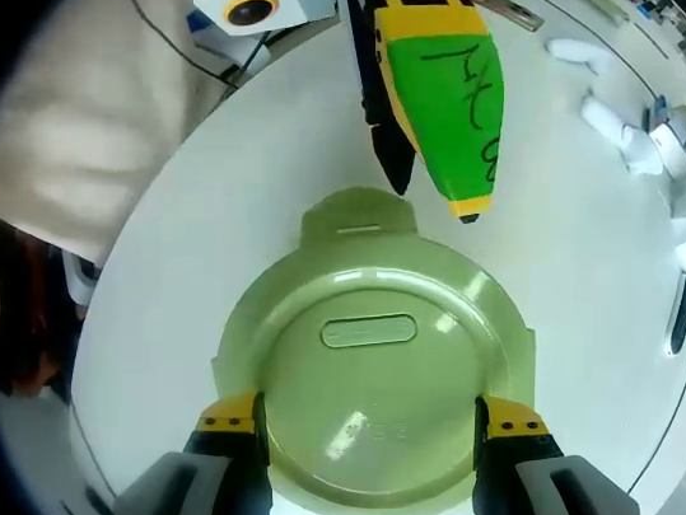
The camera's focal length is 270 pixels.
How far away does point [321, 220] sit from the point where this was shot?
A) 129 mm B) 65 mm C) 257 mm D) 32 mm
A)
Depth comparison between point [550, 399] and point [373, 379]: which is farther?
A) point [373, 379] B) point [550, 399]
B)
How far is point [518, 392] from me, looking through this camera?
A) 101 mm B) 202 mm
A)
